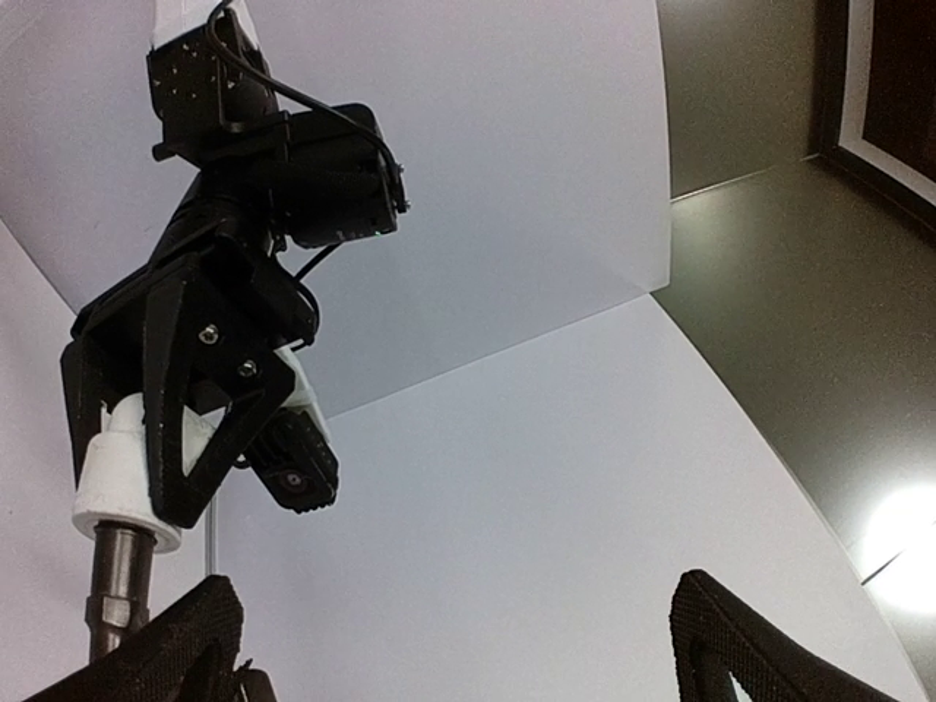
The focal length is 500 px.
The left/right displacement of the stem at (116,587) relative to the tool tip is 10 cm left.
